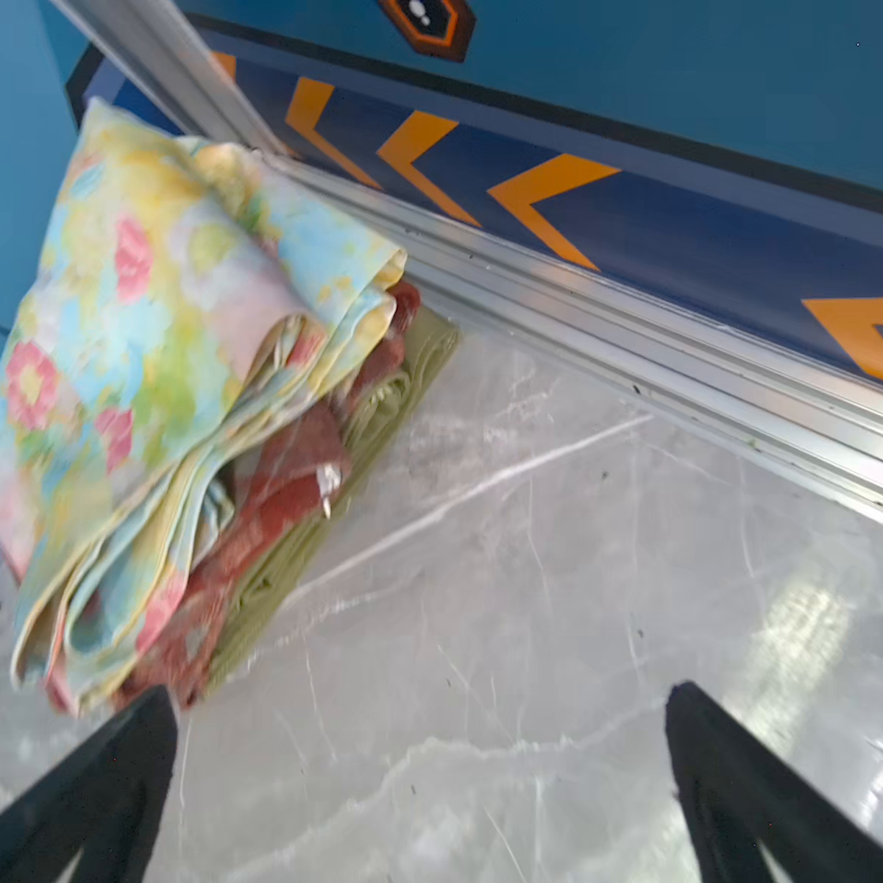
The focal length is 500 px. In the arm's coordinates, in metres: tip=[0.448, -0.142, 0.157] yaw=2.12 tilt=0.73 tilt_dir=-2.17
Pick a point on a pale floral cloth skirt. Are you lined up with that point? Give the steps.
Pale floral cloth skirt: at (128, 328)
Where the gripper would land if lowered vertically: (526, 599)
Error right in the image ≈ -0.166 m
Error up in the image ≈ 0.118 m
Image right, in the arm's axes = (cos(yaw), sin(yaw)) = (cos(2.12), sin(2.12)) = (-0.522, 0.853)
Image up, in the arm's axes = (-sin(yaw), cos(yaw)) = (-0.853, -0.522)
Move = error right × image right + error up × image up = -0.166 × (-0.522, 0.853) + 0.118 × (-0.853, -0.522) = (-0.014, -0.203) m
Target = tip + move = (0.448, -0.142) + (-0.014, -0.203) = (0.434, -0.345) m
Length of the move = √((-0.014)² + (-0.203)²) = 0.203 m
Lined up (within 0.02 m)? 0.203 ≥ 0.02, so no
